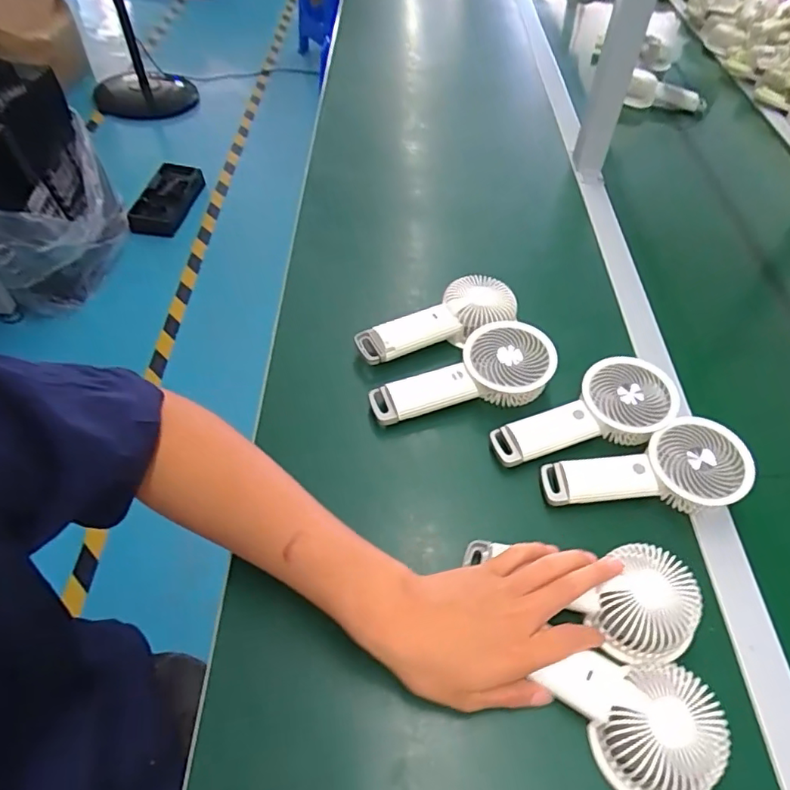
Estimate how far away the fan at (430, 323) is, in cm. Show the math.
Opposite edges: (361, 356), (510, 288)
Real size ~ 17.4 cm
Size in the image = sqrt((510 - 361)**2 + (356 - 288)**2) = 164 px
Focal length ~ 540 px
Depth = focal length * real size / size in the image = 540 * 17.4 / 164 = 57.3 cm
